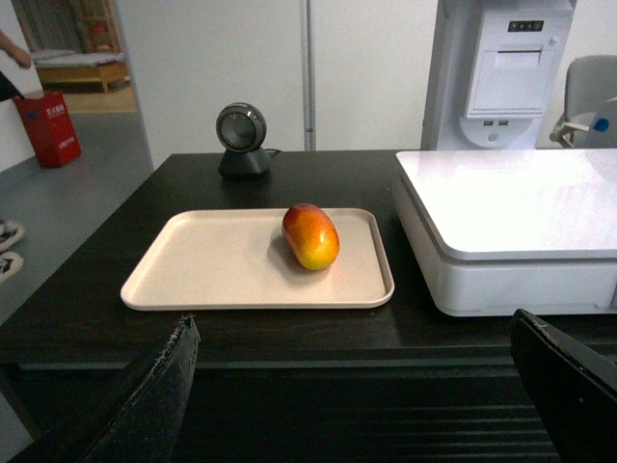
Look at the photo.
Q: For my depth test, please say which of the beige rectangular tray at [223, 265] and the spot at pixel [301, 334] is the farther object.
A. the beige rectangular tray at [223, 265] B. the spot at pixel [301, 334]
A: A
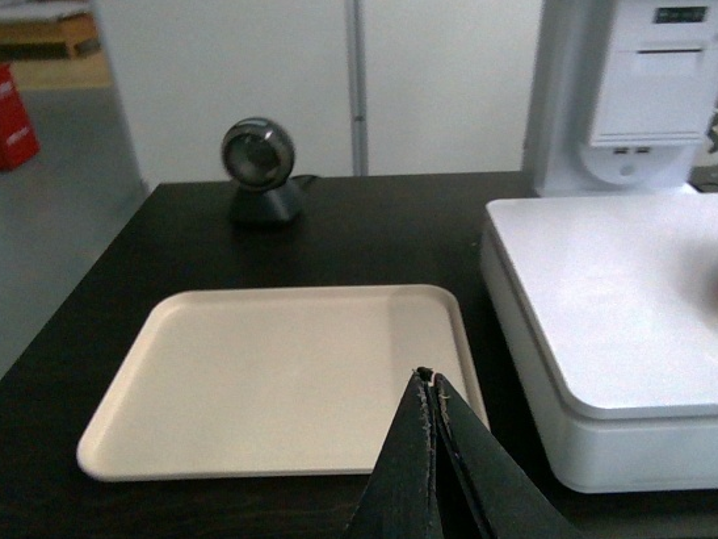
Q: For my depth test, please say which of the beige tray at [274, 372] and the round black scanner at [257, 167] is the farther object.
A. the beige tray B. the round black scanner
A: B
